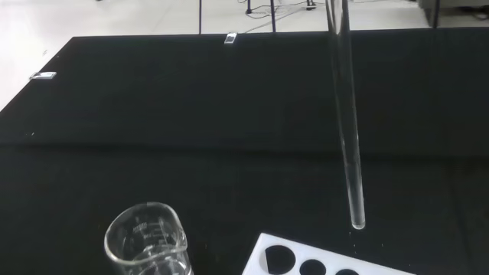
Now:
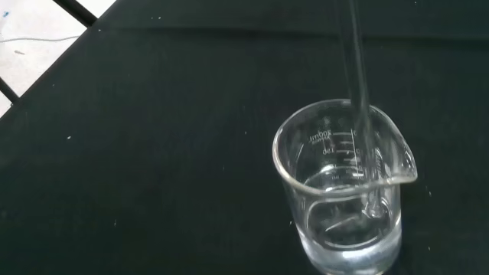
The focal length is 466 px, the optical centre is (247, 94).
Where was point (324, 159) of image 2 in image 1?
[145, 242]
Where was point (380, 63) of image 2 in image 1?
[198, 166]
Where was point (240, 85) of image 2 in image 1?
[97, 189]
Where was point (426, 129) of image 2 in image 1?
[221, 213]
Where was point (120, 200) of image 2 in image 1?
out of view
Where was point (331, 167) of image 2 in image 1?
[151, 246]
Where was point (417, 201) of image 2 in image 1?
[210, 262]
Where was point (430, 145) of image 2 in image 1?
[222, 223]
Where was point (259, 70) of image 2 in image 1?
[112, 175]
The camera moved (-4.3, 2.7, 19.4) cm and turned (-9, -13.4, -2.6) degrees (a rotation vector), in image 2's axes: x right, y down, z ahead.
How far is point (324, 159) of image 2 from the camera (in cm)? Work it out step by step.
Same point in image 1: (145, 242)
Lens distortion: small
Without the rotation = (145, 242) rotated by (9, 13.4, 2.6) degrees = (253, 160)
Shift in x = 253 − 324 = -71 px
Pixels from centre = 253 − 247 = 6 px
Depth = (focal length × move right − pixels from centre × move ahead) ÷ shift = (466 × (-4.3) − 6 × 19.4) ÷ (-71) = (-2003.8 − 116.4) ÷ (-71) = -2120.2 ÷ (-71) = 29.9 cm
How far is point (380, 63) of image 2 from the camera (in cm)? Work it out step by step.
Same point in image 1: (198, 166)
Lens distortion: small
Without the rotation = (198, 166) rotated by (9, 13.4, 2.6) degrees = (306, 92)
Shift in x = 306 − 380 = -74 px
Pixels from centre = 306 − 247 = 59 px
Depth = (focal length × move right − pixels from centre × move ahead) ÷ shift = (466 × (-4.3) − 59 × 19.4) ÷ (-74) = (-2003.8 − 1144.6) ÷ (-74) = -3148.4 ÷ (-74) = 42.5 cm
